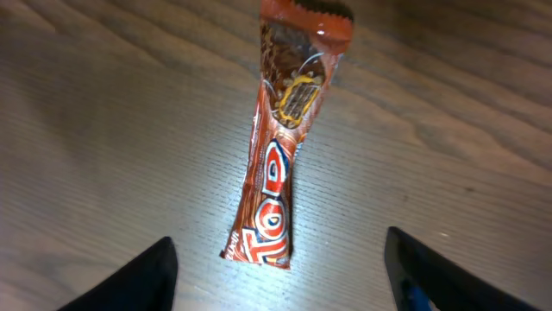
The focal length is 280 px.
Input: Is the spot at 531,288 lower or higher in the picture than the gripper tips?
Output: lower
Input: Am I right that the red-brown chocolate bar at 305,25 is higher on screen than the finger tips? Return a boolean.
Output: true
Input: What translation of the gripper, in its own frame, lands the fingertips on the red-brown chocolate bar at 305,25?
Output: right by 0.017 m, up by 0.072 m, forward by 0.090 m
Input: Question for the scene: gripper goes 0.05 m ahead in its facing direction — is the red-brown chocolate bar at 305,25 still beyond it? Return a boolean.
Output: true
